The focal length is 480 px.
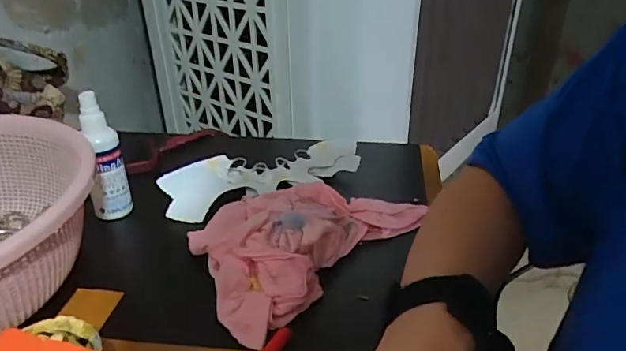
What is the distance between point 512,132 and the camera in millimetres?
362

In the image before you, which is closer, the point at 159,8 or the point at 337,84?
the point at 337,84

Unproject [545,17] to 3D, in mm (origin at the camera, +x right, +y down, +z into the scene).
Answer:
(634, -430, 1308)

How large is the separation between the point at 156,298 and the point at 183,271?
5.1 cm

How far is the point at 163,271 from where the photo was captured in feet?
1.76

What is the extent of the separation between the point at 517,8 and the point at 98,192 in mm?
923

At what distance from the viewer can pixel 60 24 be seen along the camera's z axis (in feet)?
2.66

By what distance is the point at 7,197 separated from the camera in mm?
501

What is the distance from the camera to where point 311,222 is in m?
0.43

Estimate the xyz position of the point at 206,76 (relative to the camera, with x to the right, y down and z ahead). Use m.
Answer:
(-0.202, -0.188, 0.909)

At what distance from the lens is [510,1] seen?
0.97m

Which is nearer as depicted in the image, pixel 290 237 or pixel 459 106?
pixel 290 237

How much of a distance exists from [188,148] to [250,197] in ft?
0.57

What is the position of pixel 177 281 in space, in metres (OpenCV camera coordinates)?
(-0.155, 0.121, 0.543)

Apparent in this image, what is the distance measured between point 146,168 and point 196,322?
0.20 meters

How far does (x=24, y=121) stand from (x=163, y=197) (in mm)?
151

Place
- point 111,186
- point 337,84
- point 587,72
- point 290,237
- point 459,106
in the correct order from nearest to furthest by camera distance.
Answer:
point 587,72, point 290,237, point 111,186, point 337,84, point 459,106

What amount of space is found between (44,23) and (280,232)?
0.63 metres

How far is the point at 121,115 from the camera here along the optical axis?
999mm

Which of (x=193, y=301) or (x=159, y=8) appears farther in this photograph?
(x=159, y=8)

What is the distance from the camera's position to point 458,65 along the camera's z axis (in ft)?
2.95

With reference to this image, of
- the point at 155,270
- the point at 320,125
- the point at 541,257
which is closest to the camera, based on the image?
the point at 541,257

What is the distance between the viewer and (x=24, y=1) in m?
0.74
